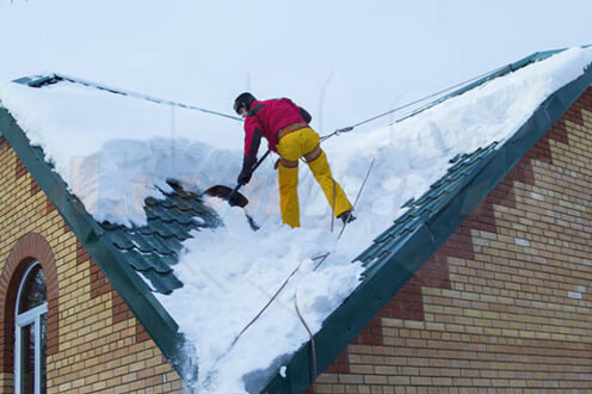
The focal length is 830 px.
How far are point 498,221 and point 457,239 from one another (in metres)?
0.65

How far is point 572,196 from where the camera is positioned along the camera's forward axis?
8180 millimetres

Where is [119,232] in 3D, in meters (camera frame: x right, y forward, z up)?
(-1.39, 6.58, -0.28)

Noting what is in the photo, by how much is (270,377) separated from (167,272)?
60.6 inches

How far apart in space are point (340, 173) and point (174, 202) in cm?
182

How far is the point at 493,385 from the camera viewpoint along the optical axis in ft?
21.5

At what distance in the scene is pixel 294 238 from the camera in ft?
23.5

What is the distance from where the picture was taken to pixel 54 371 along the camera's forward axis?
7.07 metres

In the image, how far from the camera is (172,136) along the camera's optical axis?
26.9ft

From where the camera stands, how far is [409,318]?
6.16 meters

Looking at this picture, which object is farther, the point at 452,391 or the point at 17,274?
the point at 17,274

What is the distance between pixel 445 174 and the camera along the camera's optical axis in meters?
7.35

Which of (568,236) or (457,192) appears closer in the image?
(457,192)

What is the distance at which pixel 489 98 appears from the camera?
328 inches

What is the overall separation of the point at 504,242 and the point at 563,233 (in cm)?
100

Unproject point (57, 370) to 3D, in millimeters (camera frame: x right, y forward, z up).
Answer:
(-2008, 7024, -1464)

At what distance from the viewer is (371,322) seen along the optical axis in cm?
591

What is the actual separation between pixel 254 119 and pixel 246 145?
0.81ft

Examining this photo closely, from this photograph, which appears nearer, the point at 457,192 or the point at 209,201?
the point at 457,192

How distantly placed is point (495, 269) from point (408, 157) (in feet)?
5.41

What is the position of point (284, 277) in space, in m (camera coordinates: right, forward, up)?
(-0.09, 6.25, -0.60)
